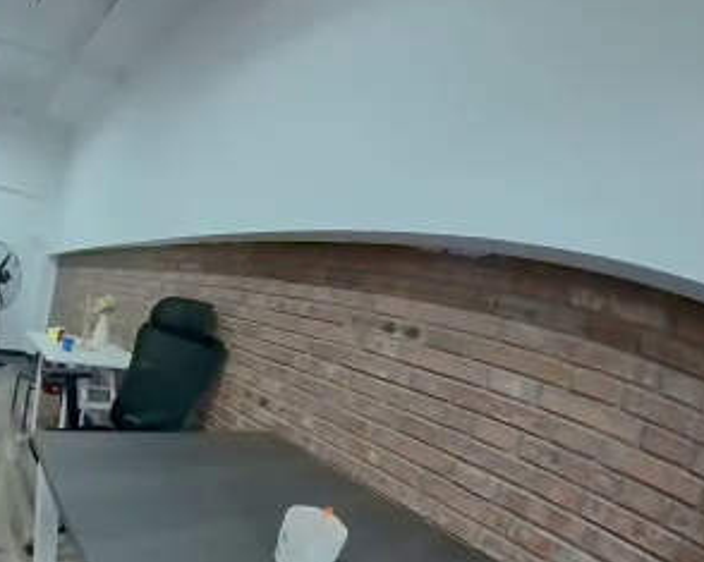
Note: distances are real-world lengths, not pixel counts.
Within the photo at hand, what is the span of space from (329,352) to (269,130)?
0.823 metres

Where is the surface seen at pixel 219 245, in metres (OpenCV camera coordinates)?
(-0.551, -0.176, 1.553)

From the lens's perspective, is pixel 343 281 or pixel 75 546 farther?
pixel 343 281

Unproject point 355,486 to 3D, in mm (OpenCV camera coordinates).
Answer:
(40, 524, 882)

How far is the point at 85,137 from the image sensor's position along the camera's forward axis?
3.082 metres

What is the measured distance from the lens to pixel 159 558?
33.4 cm

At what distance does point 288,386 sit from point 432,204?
2.208 feet

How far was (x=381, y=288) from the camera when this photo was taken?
3.585 ft

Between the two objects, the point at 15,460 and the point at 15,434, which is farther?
the point at 15,434

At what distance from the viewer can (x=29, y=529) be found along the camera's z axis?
0.815 m

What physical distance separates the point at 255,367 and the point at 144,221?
1111 millimetres

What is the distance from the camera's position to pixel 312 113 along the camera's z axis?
4.076 ft

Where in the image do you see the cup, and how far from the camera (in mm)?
[312, 546], 417 mm

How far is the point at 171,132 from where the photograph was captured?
6.007 feet

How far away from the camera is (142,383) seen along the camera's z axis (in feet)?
4.336

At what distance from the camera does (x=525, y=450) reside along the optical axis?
77.4cm

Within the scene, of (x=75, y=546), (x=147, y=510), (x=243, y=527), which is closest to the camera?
(x=75, y=546)

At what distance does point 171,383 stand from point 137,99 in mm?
2142
